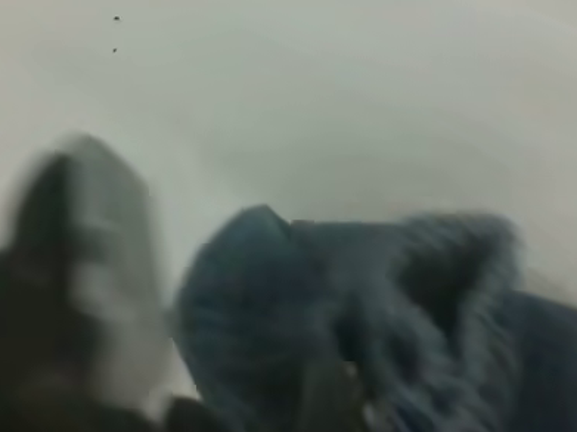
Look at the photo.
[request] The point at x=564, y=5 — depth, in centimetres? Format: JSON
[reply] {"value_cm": 48}
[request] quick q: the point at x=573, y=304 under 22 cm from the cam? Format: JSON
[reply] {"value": false}
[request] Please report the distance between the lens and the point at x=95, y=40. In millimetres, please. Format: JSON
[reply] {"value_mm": 608}
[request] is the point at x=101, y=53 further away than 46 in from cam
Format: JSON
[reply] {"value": false}
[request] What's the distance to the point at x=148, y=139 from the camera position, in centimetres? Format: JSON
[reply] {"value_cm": 56}
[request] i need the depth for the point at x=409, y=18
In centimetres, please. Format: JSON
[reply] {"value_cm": 52}
